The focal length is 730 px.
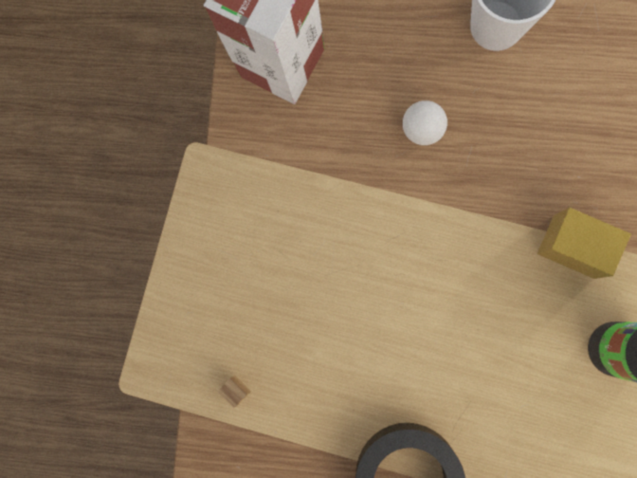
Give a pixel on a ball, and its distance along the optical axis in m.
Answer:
[425, 122], 0.790 m

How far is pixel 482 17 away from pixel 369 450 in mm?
461

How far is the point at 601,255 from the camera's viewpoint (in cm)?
74.8

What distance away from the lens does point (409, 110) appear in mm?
804

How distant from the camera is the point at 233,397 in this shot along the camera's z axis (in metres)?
0.788

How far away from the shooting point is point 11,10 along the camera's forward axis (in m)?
1.751

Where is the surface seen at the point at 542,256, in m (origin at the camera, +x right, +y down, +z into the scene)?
(0.248, 0.019, 0.813)

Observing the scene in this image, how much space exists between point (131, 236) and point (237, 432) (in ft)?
3.123

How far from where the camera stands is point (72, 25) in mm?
1738

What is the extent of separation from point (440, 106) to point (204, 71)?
1016 millimetres

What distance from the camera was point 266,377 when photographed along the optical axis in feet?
2.688

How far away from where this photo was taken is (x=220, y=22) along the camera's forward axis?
680mm

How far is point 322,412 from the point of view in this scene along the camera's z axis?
0.812 meters

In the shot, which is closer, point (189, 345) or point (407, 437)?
point (407, 437)

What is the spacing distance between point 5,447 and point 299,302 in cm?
114.1

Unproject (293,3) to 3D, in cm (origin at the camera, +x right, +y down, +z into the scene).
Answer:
(-2.2, -20.9, 65.1)

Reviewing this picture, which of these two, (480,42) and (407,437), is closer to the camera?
(407,437)

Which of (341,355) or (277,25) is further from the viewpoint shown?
(341,355)

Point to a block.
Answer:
[584, 244]
